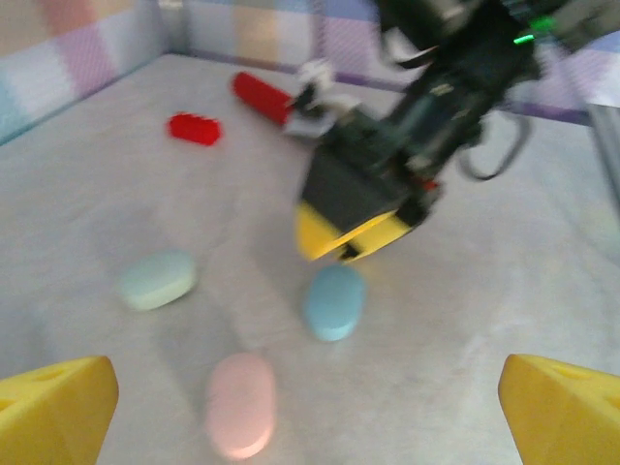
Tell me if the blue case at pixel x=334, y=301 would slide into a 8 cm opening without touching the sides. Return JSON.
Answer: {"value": true}
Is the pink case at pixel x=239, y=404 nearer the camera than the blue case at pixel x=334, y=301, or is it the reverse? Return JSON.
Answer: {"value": "pink case"}
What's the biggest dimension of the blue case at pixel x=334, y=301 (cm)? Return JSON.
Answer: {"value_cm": 6.2}
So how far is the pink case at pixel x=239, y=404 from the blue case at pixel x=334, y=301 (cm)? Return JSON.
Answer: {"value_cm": 9.8}
